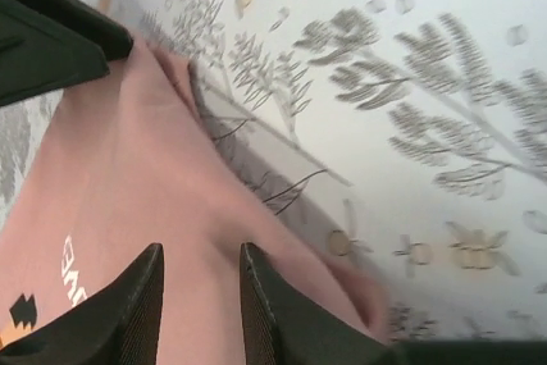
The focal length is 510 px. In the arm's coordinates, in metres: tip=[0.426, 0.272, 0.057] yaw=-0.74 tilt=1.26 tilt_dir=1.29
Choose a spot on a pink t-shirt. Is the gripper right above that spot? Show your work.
Pink t-shirt: at (130, 173)
Spot straight below the gripper: (296, 255)
Error right in the image ≈ -0.064 m
Error up in the image ≈ 0.034 m
Image right, in the arm's axes = (cos(yaw), sin(yaw)) = (cos(-0.74), sin(-0.74)) = (0.738, -0.674)
Image up, in the arm's axes = (-sin(yaw), cos(yaw)) = (0.674, 0.738)
Move = error right × image right + error up × image up = -0.064 × (0.738, -0.674) + 0.034 × (0.674, 0.738) = (-0.024, 0.068) m
Target = tip + move = (0.426, 0.272) + (-0.024, 0.068) = (0.402, 0.340) m
Length of the move = √((-0.024)² + 0.068²) = 0.072 m
Lined up (within 0.02 m)? 0.072 ≥ 0.02, so no
